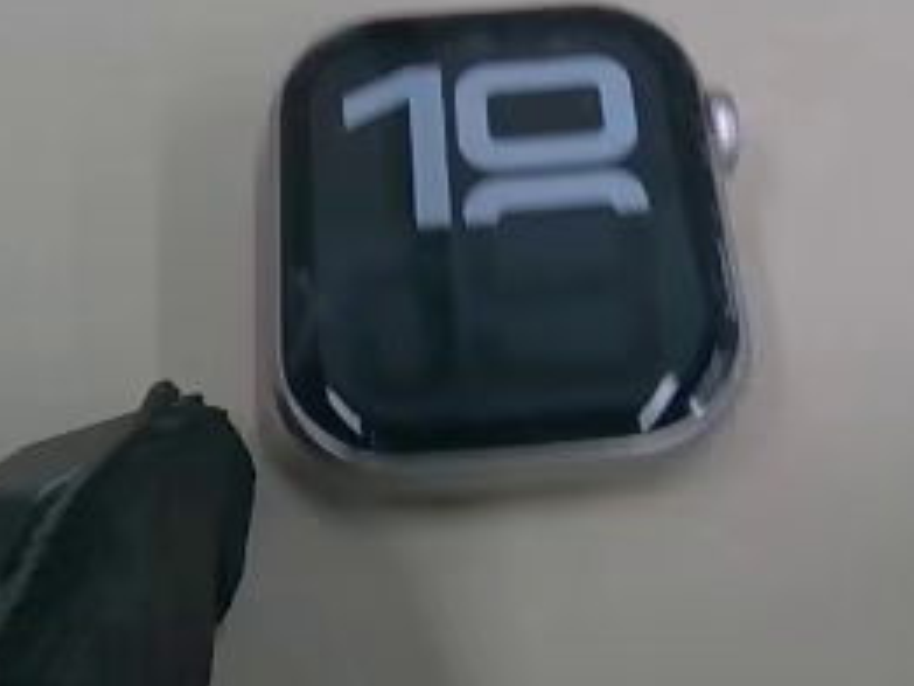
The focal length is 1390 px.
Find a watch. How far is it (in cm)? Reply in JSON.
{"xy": [499, 274], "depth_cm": 10.1}
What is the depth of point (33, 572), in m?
0.066
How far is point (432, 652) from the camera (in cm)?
9.7
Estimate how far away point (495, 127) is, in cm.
10.5
